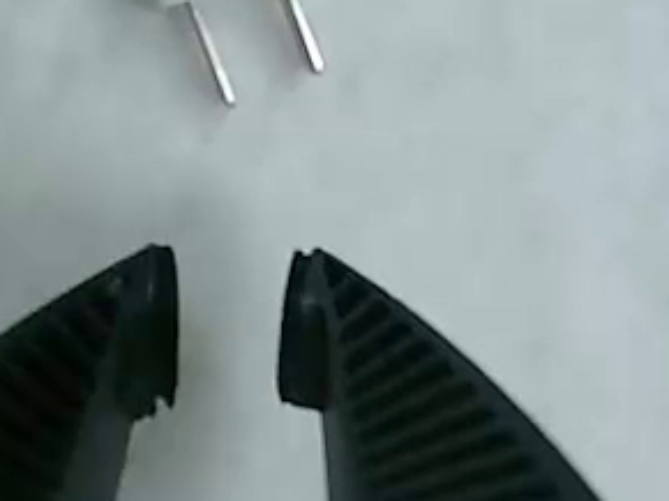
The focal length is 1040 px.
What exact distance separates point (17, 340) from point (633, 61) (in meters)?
0.09

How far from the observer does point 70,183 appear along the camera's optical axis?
13.8 cm

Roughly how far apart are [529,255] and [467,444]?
0.170 feet

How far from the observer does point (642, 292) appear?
149 mm

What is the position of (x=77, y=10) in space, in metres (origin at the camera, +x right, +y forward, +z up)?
(-0.035, 0.138, 0.033)

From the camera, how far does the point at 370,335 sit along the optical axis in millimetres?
115

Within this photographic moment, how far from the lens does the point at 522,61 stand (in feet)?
0.48

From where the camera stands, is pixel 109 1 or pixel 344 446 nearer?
pixel 344 446

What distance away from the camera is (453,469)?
0.316ft

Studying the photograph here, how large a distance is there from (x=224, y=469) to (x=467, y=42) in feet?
0.22

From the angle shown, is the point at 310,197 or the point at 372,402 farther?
the point at 310,197

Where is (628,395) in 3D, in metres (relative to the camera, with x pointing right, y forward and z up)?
(0.039, 0.148, -0.019)

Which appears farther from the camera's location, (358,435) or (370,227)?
(370,227)

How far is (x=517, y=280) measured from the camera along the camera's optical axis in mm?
146

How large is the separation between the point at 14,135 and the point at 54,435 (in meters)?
0.05

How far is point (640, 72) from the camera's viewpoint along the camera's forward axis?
0.15 meters

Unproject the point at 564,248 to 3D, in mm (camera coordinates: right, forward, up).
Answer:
(31, 147, 1)

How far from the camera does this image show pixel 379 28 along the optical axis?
144 mm

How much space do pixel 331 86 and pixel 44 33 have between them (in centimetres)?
4.0

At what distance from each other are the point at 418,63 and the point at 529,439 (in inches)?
2.43

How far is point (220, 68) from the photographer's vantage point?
0.459 ft
